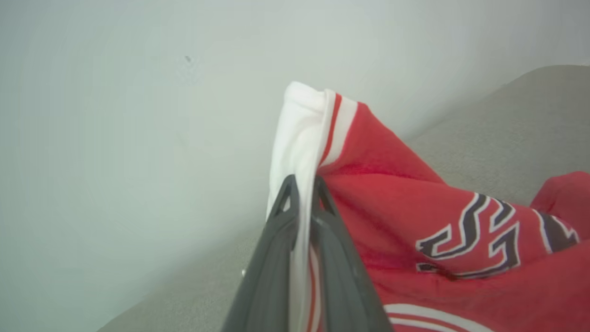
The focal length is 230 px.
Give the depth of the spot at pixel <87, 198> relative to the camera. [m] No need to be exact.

0.37m.

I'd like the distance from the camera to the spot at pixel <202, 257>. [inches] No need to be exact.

20in.

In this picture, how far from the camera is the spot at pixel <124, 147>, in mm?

356mm.

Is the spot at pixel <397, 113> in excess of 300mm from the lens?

Yep.

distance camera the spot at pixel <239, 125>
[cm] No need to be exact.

40cm.

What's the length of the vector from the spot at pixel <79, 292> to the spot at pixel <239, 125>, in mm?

470mm.

